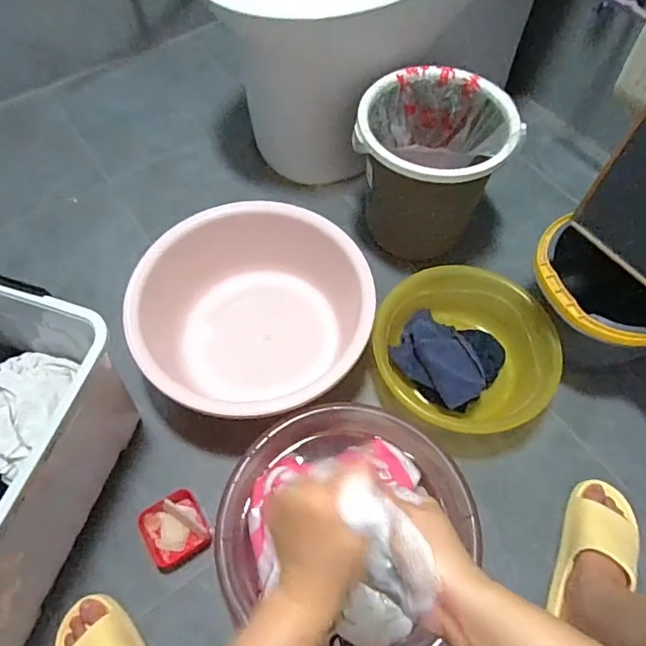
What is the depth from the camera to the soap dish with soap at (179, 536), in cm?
75.8
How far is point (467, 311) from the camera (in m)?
0.796
